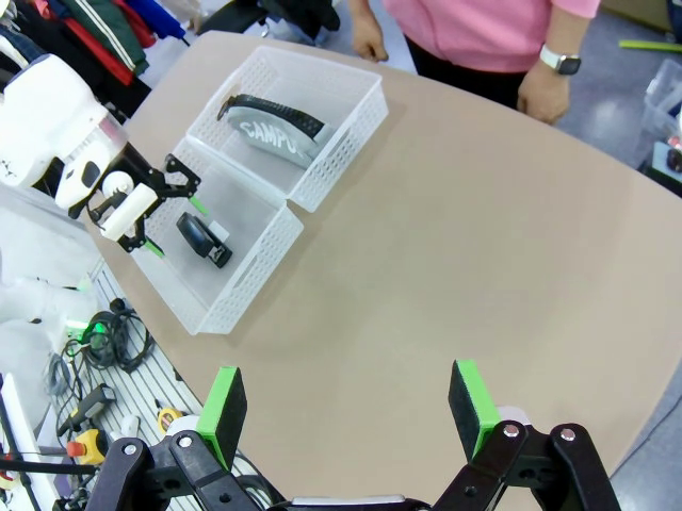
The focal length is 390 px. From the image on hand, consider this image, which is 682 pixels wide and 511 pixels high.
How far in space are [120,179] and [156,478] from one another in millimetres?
412

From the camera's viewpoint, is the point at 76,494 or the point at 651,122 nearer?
the point at 76,494

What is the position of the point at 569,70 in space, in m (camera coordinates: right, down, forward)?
(0.343, -0.291, 0.461)

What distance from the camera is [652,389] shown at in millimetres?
307

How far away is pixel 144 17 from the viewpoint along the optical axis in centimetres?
148.2

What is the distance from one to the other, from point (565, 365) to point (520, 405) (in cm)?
6.5

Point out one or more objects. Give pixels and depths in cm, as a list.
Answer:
- grey pouch (279, 127): 52.1 cm

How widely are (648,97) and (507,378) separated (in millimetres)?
1486

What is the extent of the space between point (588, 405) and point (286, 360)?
1.218ft

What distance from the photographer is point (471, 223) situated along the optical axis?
450 millimetres

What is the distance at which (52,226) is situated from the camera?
5.624 feet

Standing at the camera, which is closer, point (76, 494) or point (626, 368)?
point (626, 368)

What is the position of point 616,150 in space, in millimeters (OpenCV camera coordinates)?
(1087, -447, 1213)

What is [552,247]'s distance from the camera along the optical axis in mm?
402

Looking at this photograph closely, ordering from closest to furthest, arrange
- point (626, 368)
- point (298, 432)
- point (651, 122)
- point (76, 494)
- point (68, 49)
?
point (626, 368), point (298, 432), point (76, 494), point (651, 122), point (68, 49)

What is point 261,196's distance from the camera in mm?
575

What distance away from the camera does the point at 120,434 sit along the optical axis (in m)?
0.697

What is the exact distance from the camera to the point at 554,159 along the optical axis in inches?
16.86
